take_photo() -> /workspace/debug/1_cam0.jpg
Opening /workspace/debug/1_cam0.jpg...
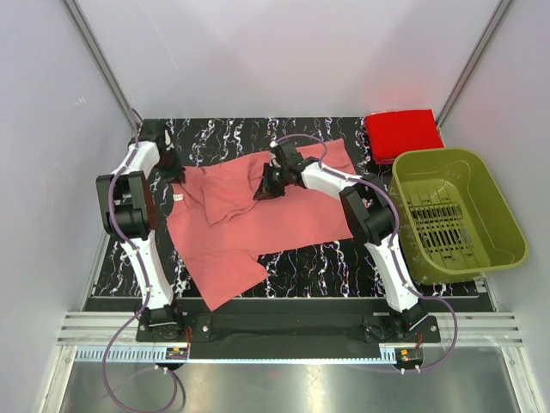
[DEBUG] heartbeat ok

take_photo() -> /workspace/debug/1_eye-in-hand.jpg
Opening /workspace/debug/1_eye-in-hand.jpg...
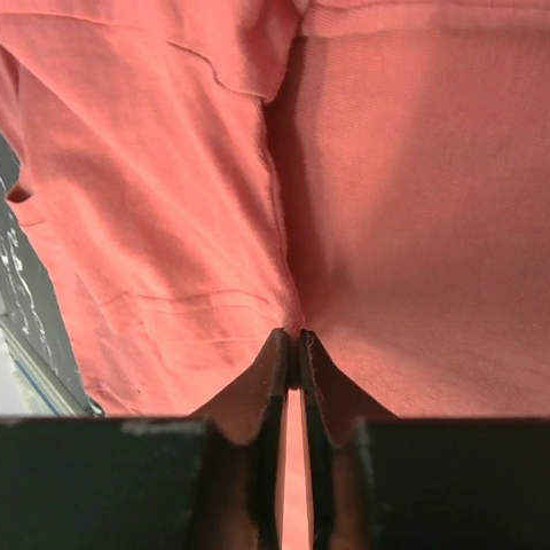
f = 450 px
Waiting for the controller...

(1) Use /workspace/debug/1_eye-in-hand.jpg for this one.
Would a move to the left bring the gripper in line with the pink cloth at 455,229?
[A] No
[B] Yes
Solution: [A]
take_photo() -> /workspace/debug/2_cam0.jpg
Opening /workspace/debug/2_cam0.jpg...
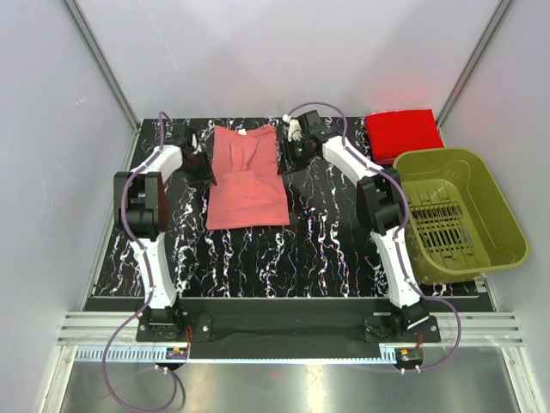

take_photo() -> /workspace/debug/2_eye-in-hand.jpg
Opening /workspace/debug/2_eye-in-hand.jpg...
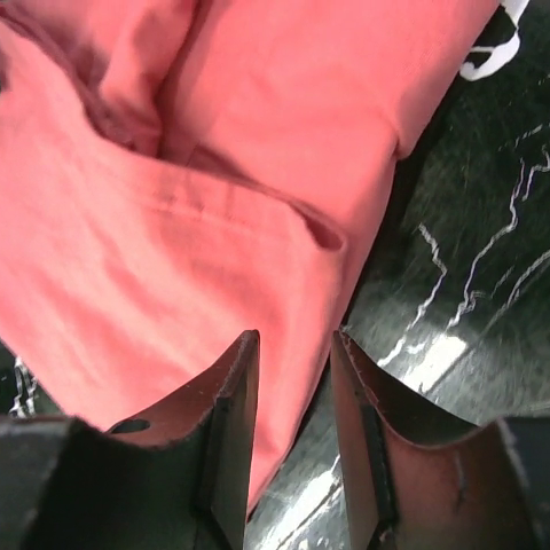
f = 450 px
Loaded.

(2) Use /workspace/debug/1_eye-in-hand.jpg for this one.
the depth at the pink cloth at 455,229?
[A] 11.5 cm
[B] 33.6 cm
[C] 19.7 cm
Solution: [A]
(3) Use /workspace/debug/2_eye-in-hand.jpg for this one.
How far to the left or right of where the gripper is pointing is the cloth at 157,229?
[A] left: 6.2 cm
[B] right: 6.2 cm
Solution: [A]
